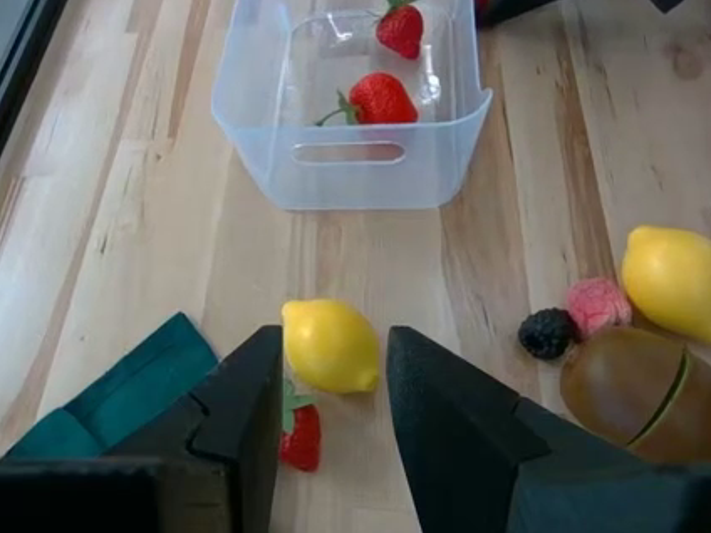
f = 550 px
In this camera frame, the fingers aim at the green cloth at pixel column 170, row 362 once they move down.
The straight-line distance between the gripper tips and the lemon at pixel column 331, row 339 is 15.3 centimetres.
The horizontal offset in the image from the tool tip to the green cloth at pixel column 170, row 362 is 8.1 centimetres left.
The estimated depth of the green cloth at pixel column 170, row 362 from the camera is 30.2 centimetres.
